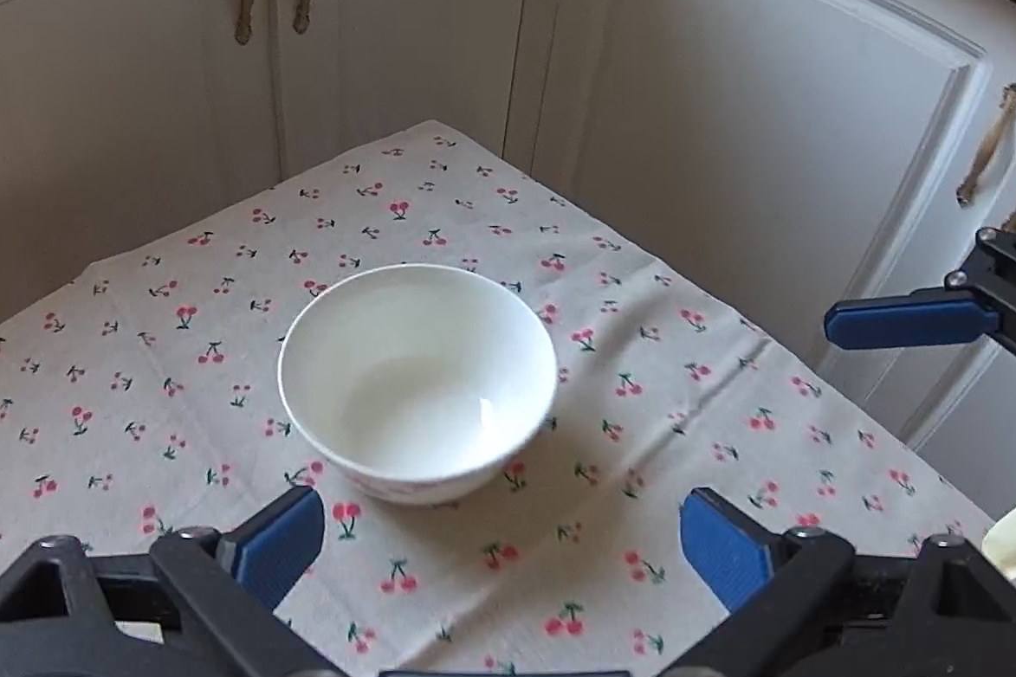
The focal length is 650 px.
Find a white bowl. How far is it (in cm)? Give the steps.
Pixel: (417, 373)
Endpoints: (331, 461), (502, 287)
Size in the image = √((502 − 331)² + (461 − 287)²) = 244 px
Actual size ≈ 10.6 cm
Depth = focal length × actual size / size in the image = 650 × 10.6 / 244 = 28.2 cm
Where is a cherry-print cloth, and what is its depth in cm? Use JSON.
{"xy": [119, 412], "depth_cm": 27.2}
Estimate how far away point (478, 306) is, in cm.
28.4
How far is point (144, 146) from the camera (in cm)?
53.3
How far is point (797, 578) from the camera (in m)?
0.09
